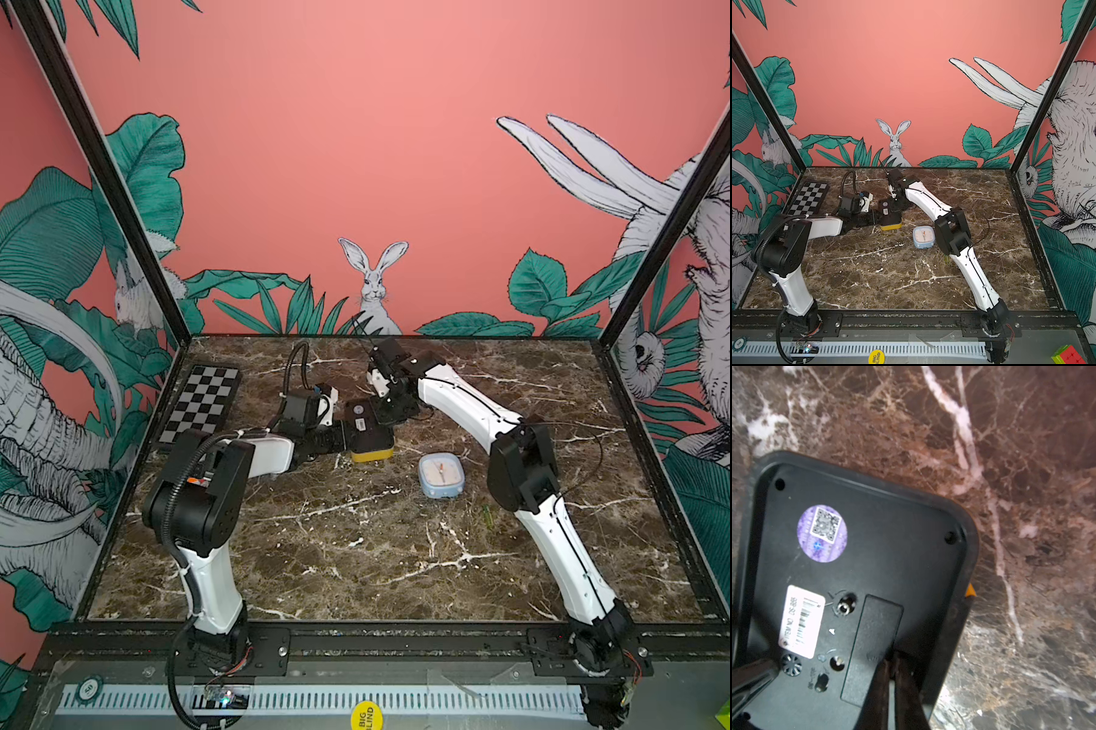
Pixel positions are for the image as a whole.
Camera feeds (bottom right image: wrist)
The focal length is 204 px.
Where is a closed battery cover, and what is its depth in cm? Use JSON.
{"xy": [872, 642], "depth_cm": 9.5}
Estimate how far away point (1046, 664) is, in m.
0.121
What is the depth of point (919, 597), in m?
0.088
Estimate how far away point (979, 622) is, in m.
0.123
